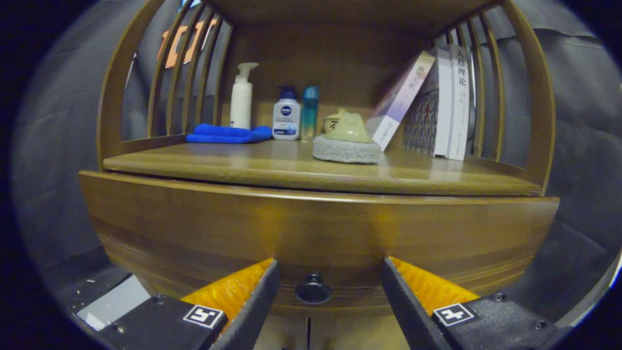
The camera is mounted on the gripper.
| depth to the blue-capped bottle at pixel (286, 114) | 45.2 centimeters. |
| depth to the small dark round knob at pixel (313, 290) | 12.5 centimeters. |
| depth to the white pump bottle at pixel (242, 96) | 40.8 centimeters. |
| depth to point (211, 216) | 13.7 centimeters. |
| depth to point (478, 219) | 12.7 centimeters. |
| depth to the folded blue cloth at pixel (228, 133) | 35.9 centimeters. |
